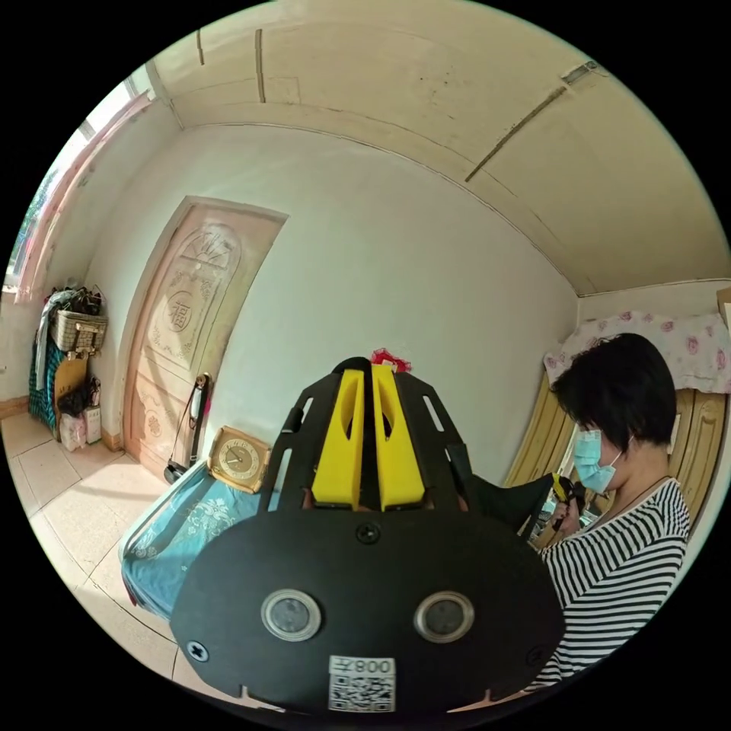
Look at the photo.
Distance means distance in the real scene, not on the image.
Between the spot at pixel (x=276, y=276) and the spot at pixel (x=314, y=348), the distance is 0.57 m.
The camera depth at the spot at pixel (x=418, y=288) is 1.42 m.
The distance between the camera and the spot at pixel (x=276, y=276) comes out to 1.29 m.
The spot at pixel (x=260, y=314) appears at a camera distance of 1.30 m.
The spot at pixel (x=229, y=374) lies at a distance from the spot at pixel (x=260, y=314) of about 0.46 m.
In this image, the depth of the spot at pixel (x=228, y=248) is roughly 1.26 m.
